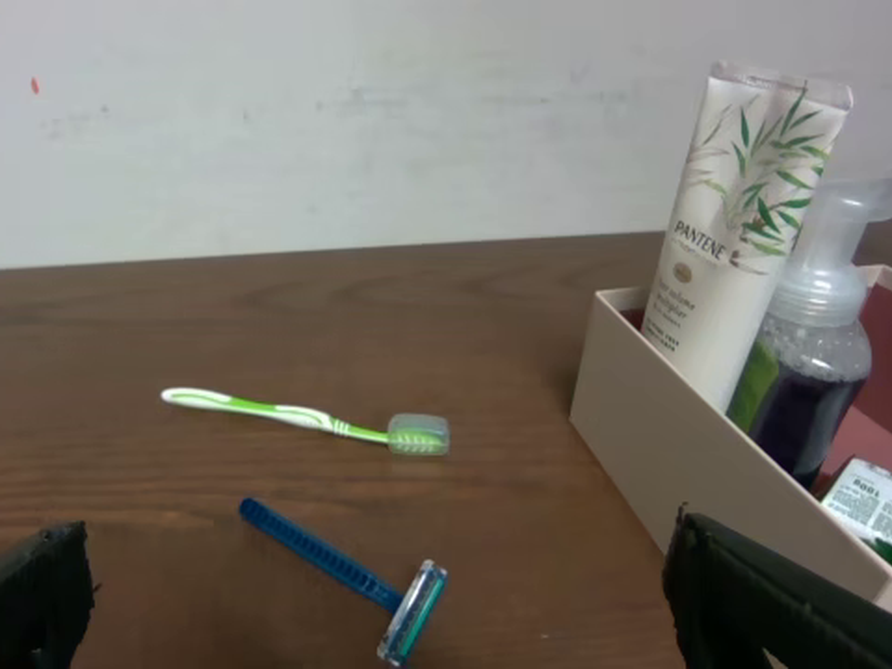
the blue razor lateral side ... Right
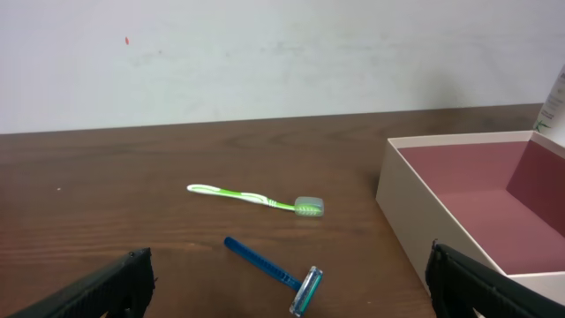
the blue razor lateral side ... Right
